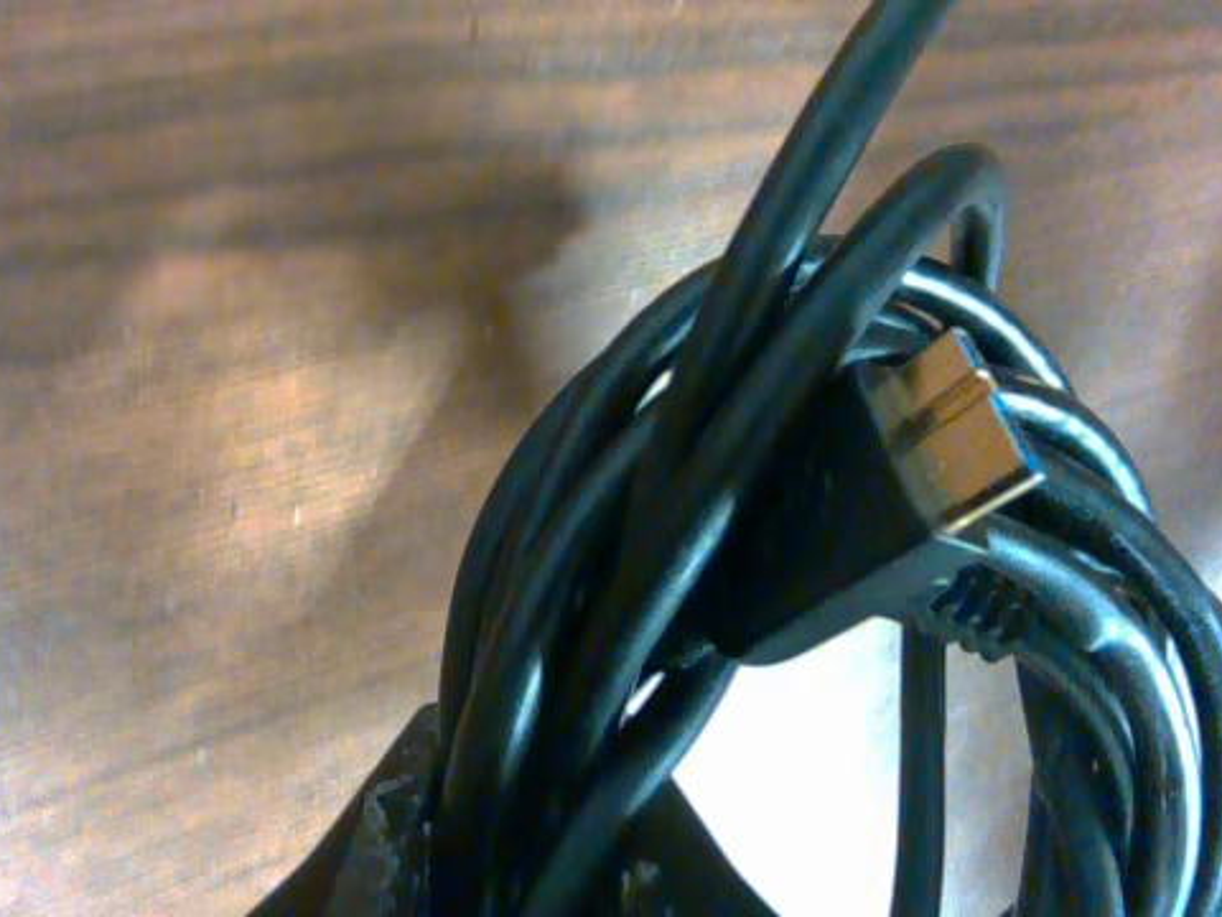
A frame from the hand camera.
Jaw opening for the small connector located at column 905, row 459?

1.9 cm

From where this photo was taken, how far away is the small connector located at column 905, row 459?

7.4 cm

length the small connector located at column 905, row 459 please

3.5 cm

